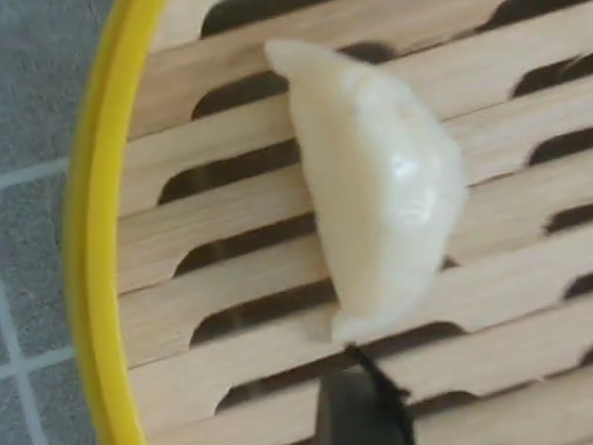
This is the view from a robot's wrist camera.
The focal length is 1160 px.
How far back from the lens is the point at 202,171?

23.2 centimetres.

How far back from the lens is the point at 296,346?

24.0 centimetres.

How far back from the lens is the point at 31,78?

24.9 centimetres.

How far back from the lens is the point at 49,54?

24.9 centimetres.

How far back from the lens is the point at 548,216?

25.0 centimetres.

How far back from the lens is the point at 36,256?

25.3 centimetres.

